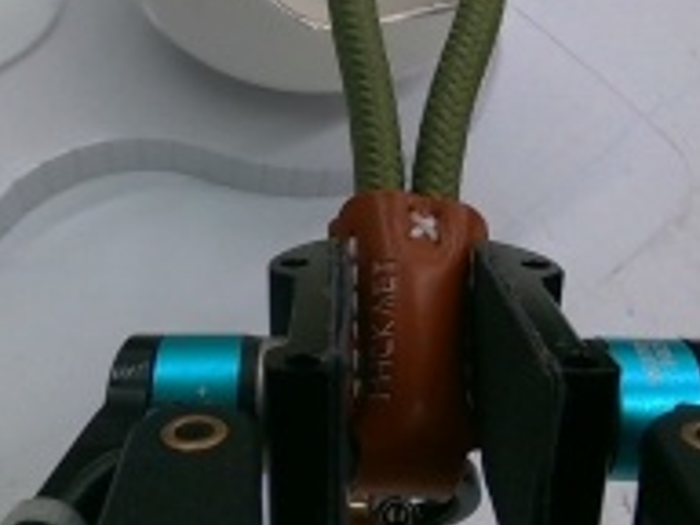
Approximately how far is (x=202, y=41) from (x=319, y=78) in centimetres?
3.7

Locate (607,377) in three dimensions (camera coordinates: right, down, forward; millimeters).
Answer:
(23, 10, 70)

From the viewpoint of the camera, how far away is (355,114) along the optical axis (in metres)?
0.097

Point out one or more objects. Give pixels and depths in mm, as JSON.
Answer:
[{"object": "brown keychain", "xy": [406, 355], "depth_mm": 87}]

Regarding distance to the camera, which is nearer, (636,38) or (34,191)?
(34,191)

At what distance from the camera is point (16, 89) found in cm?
25.5

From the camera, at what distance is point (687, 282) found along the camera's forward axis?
11.27 inches

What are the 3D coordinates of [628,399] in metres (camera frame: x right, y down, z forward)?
(0.026, 0.013, 0.075)

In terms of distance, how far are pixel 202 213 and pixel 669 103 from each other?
0.204 metres

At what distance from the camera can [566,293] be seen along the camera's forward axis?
273 millimetres

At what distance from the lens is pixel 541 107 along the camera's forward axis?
319mm

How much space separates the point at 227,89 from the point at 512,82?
12.0 cm

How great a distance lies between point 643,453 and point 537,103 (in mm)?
267

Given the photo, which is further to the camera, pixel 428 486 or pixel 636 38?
pixel 636 38

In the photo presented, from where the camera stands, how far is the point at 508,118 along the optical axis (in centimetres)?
31.2

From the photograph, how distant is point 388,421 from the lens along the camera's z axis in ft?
0.283

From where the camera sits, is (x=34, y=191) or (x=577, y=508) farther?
(x=34, y=191)

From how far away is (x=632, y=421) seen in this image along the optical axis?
0.244 ft
